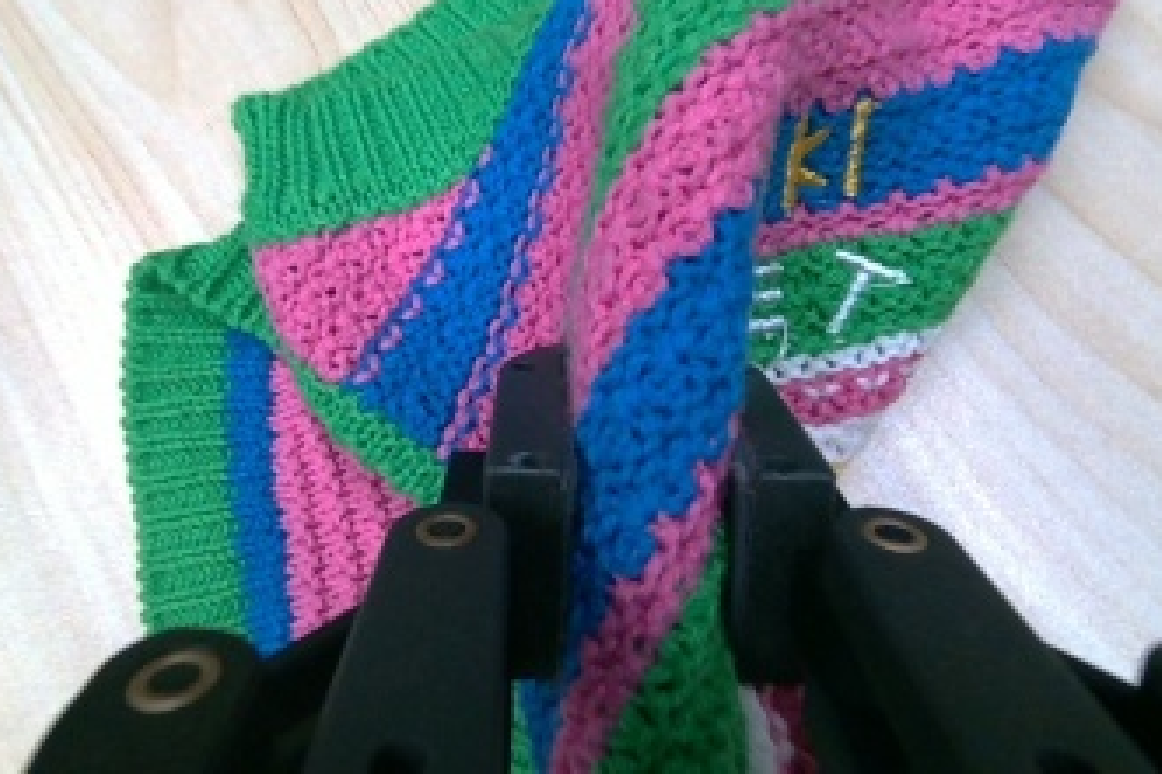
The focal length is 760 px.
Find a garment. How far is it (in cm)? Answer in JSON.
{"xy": [680, 155], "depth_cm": 7.6}
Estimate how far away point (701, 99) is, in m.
0.076
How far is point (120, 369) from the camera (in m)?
0.134
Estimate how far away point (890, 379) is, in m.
0.102
